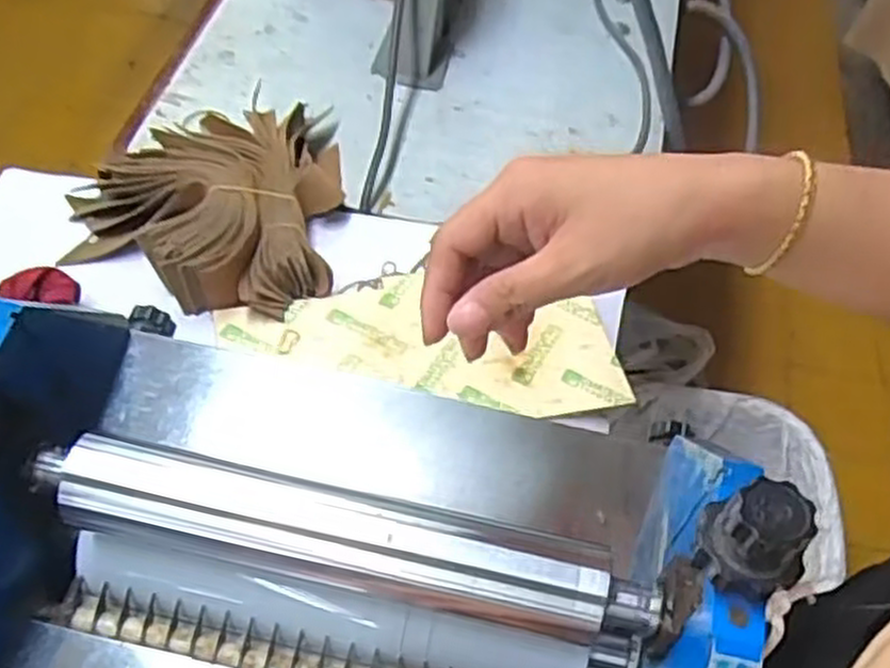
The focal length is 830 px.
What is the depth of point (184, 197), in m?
0.703
